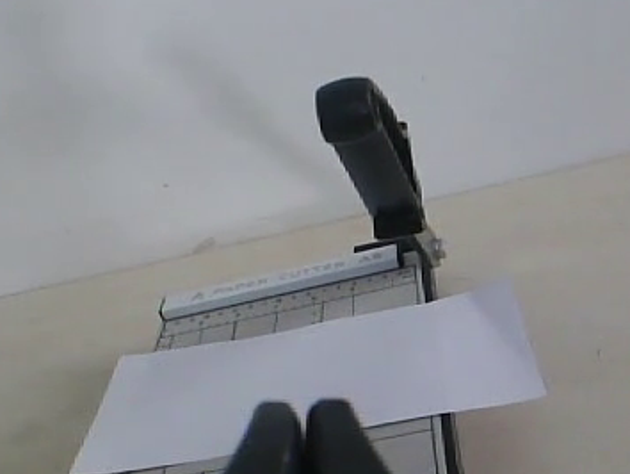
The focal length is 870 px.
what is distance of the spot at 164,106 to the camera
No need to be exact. It's about 67 cm away.
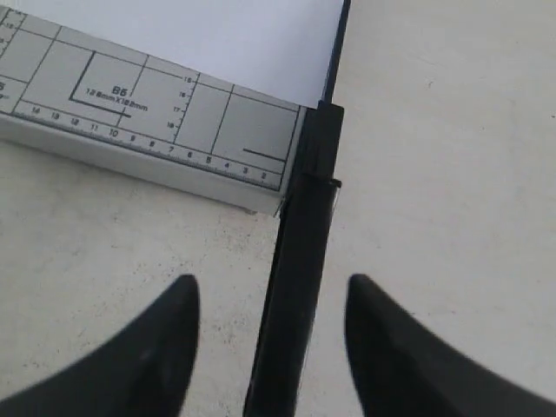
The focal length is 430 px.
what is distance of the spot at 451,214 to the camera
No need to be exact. It's about 27 cm away.
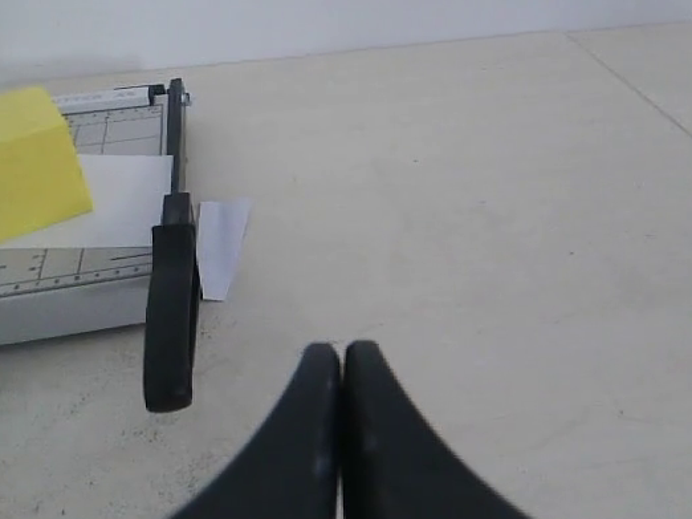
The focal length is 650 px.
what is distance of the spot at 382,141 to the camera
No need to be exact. It's about 51 cm away.
